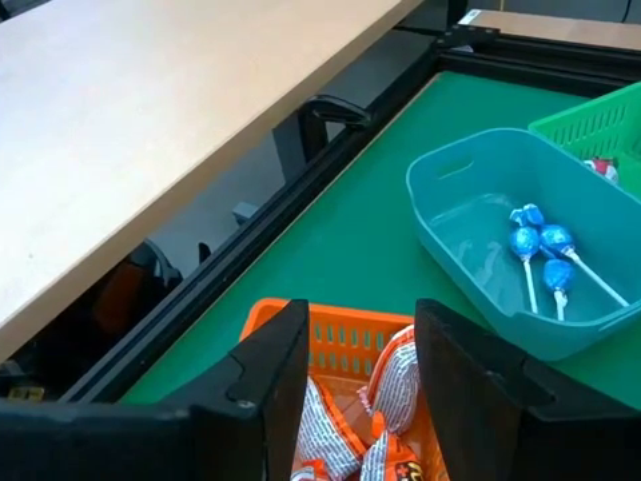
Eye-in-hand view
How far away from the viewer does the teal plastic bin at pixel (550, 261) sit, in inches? 11.2 inches
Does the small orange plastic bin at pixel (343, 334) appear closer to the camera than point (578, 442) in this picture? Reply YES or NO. NO
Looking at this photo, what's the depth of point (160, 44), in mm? 610 millimeters
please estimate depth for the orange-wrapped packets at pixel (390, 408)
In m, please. 0.220 meters
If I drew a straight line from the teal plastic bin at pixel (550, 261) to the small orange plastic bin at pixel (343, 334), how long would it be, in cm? 14.9 centimeters
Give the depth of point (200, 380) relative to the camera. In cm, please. 6.5 centimeters
